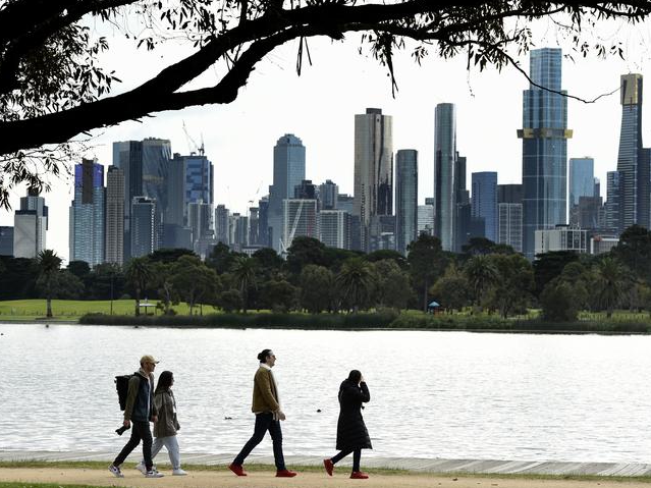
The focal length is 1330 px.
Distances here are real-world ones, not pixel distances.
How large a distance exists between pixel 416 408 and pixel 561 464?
35.5 metres

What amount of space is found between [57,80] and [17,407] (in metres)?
42.3

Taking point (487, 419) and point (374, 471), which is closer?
point (374, 471)

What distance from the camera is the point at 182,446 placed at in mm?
40836

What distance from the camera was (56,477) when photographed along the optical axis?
22.6 metres

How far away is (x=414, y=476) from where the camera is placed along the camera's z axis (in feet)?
79.5

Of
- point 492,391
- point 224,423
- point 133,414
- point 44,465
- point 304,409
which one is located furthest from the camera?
point 492,391

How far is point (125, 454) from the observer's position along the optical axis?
22.7 metres

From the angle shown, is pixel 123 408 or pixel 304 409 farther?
pixel 304 409

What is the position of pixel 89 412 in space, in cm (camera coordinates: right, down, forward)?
(-1016, 723, 5730)

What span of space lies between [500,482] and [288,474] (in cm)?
360

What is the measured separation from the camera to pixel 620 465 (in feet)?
91.6

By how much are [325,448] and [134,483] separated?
1992cm

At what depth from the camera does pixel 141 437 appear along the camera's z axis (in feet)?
72.6

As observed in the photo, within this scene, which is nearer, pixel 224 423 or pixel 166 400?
pixel 166 400

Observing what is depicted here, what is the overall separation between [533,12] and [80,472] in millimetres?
12662

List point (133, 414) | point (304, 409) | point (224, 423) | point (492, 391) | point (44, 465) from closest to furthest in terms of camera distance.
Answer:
point (133, 414)
point (44, 465)
point (224, 423)
point (304, 409)
point (492, 391)

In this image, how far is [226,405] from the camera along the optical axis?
62.3 m

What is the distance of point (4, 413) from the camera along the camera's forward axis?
185 ft

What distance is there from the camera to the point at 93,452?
31.1 m

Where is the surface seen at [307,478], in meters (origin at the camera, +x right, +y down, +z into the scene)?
(-0.31, 4.02, 22.89)

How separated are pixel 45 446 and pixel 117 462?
18701 millimetres

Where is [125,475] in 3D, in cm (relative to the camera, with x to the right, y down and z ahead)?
(-351, 406, 2340)
